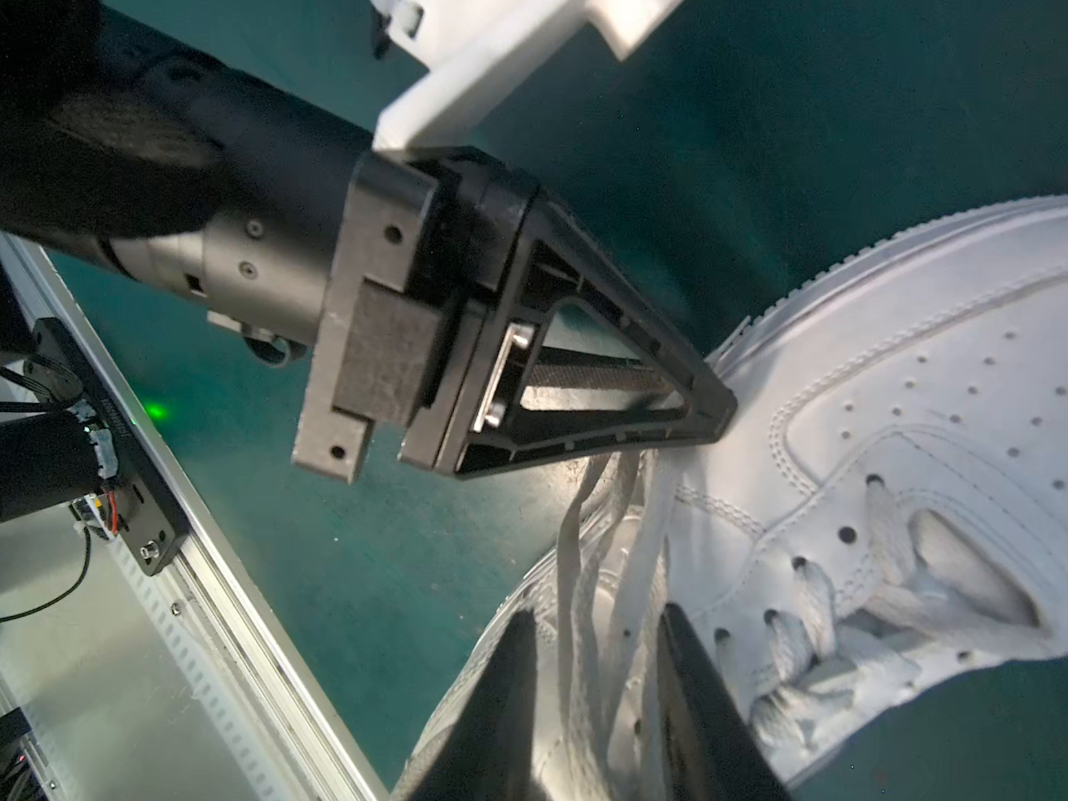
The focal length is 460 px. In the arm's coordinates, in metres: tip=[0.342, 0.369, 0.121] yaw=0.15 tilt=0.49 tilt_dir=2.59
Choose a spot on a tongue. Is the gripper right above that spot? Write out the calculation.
Tongue: at (958, 566)
Going straight down, the gripper lands at: (633, 537)
Error right in the picture ~ 0.073 m
Error up in the picture ~ 0.007 m (measured parallel to the ground, though from here the point appears below the landing spot)
Picture right, in the arm's axes = (cos(yaw), sin(yaw)) = (cos(0.15), sin(0.15)) = (0.989, 0.149)
Picture up, in the arm's axes = (-sin(yaw), cos(yaw)) = (-0.149, 0.989)
Move = error right * picture right + error up * picture up = 0.073 * (0.989, 0.149) + 0.007 * (-0.149, 0.989) = (0.071, 0.018) m
Goal = tip + move = (0.342, 0.369) + (0.071, 0.018) = (0.413, 0.387) m
Distance to move = sqrt(0.071**2 + 0.018**2) = 0.073 m
Lined up (within 0.02 m)? 0.073 >= 0.02, so no
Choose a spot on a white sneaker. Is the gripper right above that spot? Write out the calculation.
White sneaker: at (976, 460)
Going straight down, the gripper lands at: (633, 537)
Error right in the picture ~ 0.076 m
Error up in the picture ~ 0.028 m
Picture right, in the arm's axes = (cos(yaw), sin(yaw)) = (cos(0.15), sin(0.15)) = (0.989, 0.149)
Picture up, in the arm's axes = (-sin(yaw), cos(yaw)) = (-0.149, 0.989)
Move = error right * picture right + error up * picture up = 0.076 * (0.989, 0.149) + 0.028 * (-0.149, 0.989) = (0.071, 0.039) m
Goal = tip + move = (0.342, 0.369) + (0.071, 0.039) = (0.413, 0.408) m
Distance to move = sqrt(0.071**2 + 0.039**2) = 0.081 m
Lined up (within 0.02 m)? 0.081 >= 0.02, so no
